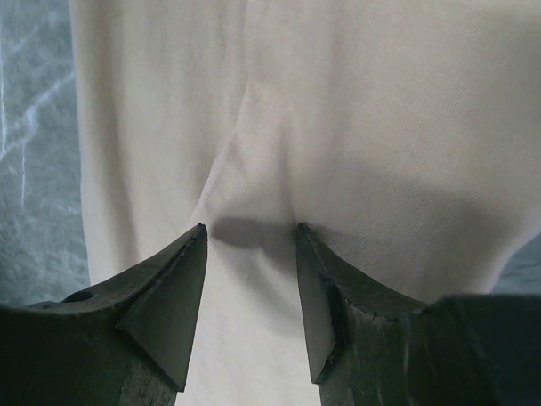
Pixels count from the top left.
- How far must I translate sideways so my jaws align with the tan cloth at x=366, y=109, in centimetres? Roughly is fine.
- Roughly 4 centimetres right.
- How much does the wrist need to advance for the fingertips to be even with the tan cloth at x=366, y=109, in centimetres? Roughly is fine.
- Roughly 2 centimetres ahead of the tips.
